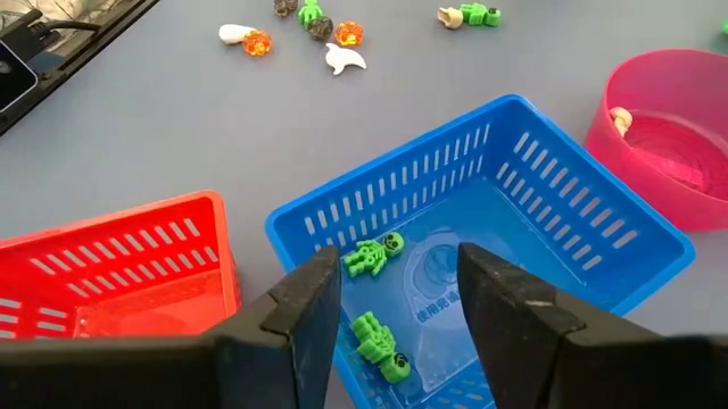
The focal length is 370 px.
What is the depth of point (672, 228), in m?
0.157
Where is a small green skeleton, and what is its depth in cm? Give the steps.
Location: (367, 260)
Opposite edges: (351, 274), (393, 233)
Apparent size = √((393 - 351)² + (274 - 233)²) = 59 px
Actual size ≈ 3.3 cm
Distance from the camera = focal length × actual size / apparent size = 370 × 3.3 / 59 = 20.7 cm
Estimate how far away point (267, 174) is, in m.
0.248
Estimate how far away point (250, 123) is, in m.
0.272
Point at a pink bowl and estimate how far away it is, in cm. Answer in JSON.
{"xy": [668, 158], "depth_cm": 24.3}
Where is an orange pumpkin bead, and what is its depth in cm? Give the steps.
Location: (256, 40)
Opposite edges: (242, 42), (271, 42)
Apparent size = 271 - 242 = 29 px
Actual size ≈ 2.3 cm
Distance from the camera = focal length × actual size / apparent size = 370 × 2.3 / 29 = 29.3 cm
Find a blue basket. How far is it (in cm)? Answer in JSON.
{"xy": [491, 183], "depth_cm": 23.6}
